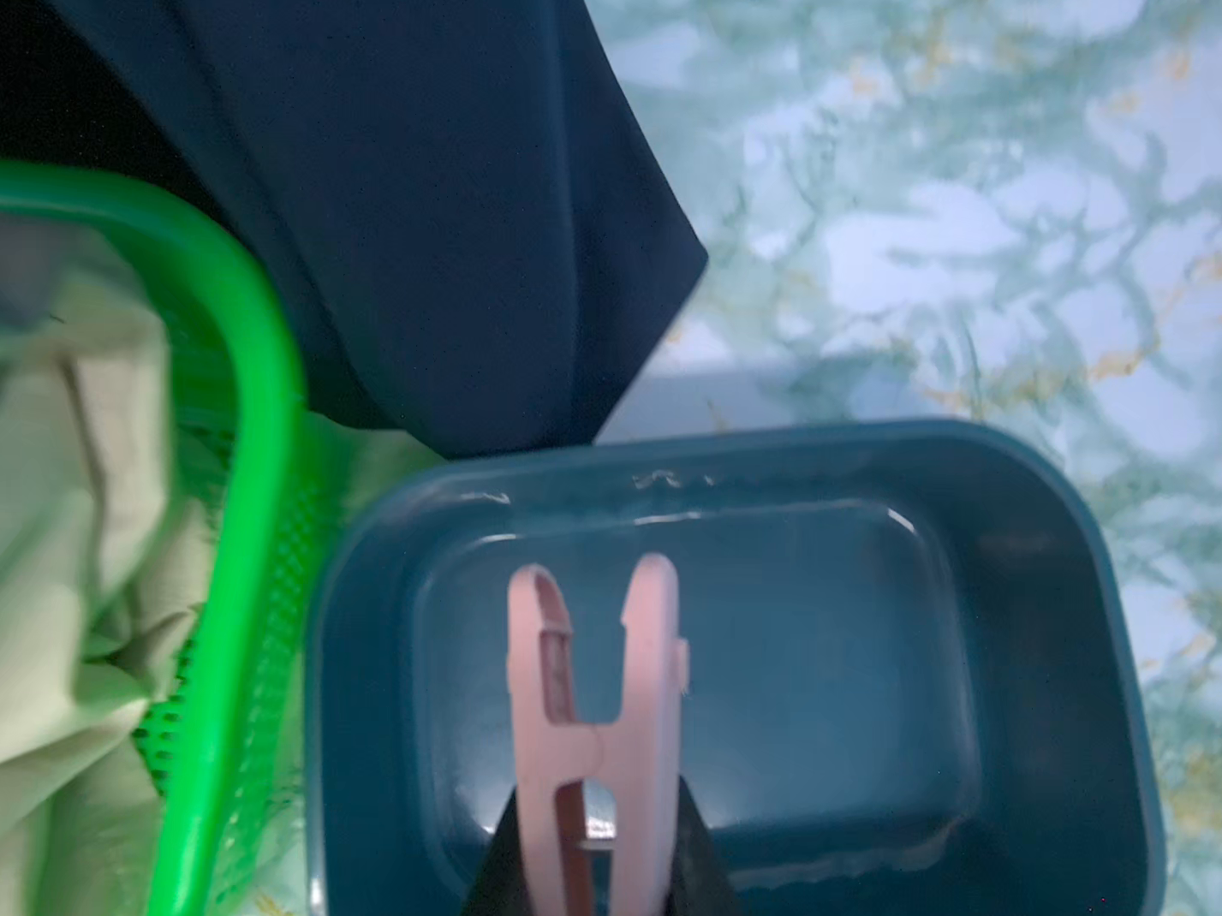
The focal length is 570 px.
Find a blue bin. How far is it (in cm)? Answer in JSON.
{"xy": [1038, 692], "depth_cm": 20.9}
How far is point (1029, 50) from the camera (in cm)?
28.2
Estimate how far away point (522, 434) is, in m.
0.19
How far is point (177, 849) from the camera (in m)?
0.13
